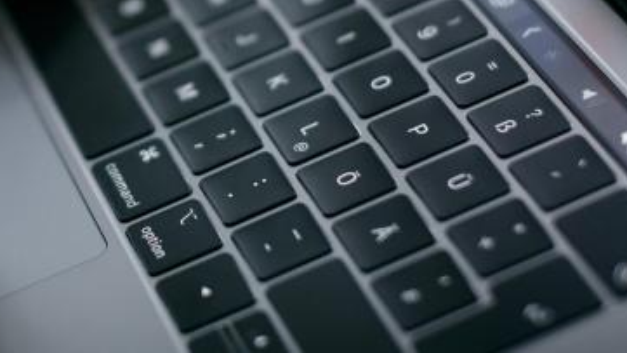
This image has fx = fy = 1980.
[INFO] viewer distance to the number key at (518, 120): 14 inches.
